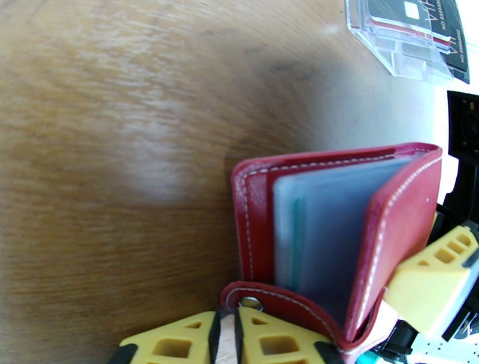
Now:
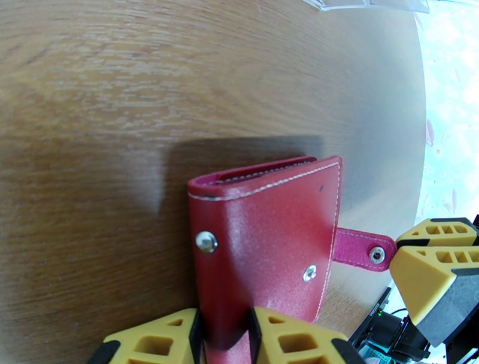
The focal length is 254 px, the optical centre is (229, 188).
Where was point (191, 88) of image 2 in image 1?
[354, 121]
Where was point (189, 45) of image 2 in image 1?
[357, 95]
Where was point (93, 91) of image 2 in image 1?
[328, 111]
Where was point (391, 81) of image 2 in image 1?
[416, 120]
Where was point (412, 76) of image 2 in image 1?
[427, 114]
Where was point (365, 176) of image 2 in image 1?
hidden
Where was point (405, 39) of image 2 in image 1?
[427, 83]
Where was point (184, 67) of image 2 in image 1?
[354, 108]
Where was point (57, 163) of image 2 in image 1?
[308, 149]
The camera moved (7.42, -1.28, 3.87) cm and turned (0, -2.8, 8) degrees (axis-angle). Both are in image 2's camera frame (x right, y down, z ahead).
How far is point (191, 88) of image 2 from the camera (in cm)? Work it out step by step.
In image 1: (354, 121)
Lens distortion: too large to triangulate
Depth ~ 7.0 cm
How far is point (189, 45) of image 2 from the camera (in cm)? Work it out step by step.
In image 1: (357, 95)
Lens distortion: too large to triangulate
Depth ~ 6.6 cm
